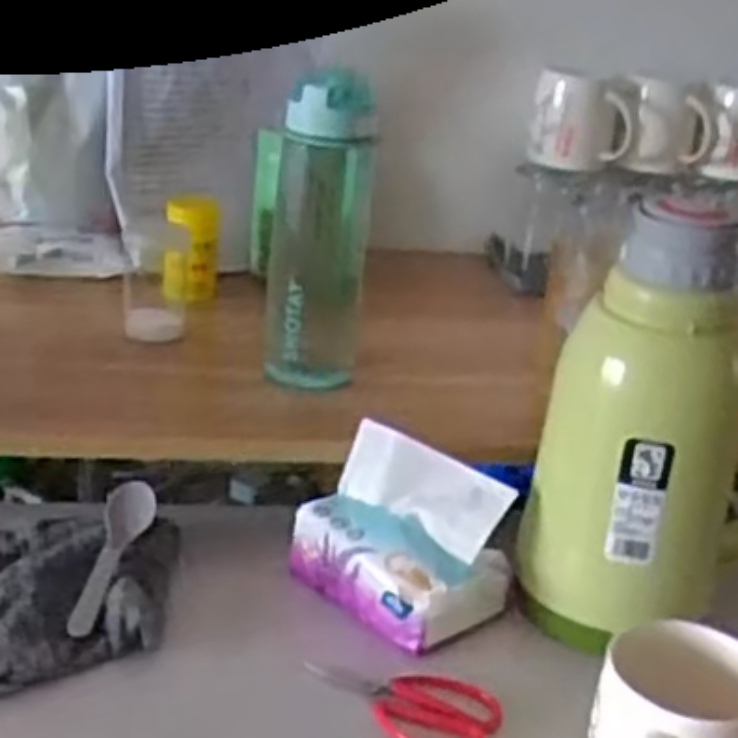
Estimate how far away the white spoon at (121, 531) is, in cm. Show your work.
Edges: (137, 481), (86, 637)
True size across the view: about 10.6 cm
Apparent size = sqrt((137 - 86)^2 + (637 - 481)^2) = 164 px
Focal length: about 1150 px
Distance = focal length * true size / apparent size = 1150 * 10.6 / 164 = 74.3 cm
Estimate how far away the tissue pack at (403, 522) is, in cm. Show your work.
Edges: (299, 506), (505, 609)
True size across the view: about 15.1 cm
Apparent size = sqrt((505 - 299)^2 + (609 - 506)^2) = 230 px
Distance = focal length * true size / apparent size = 1150 * 15.1 / 230 = 75.5 cm
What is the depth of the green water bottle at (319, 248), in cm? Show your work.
Edges: (338, 68), (303, 389)
True size across the view: about 23.8 cm
Apparent size = sqrt((338 - 303)^2 + (389 - 68)^2) = 323 px
Distance = focal length * true size / apparent size = 1150 * 23.8 / 323 = 84.7 cm
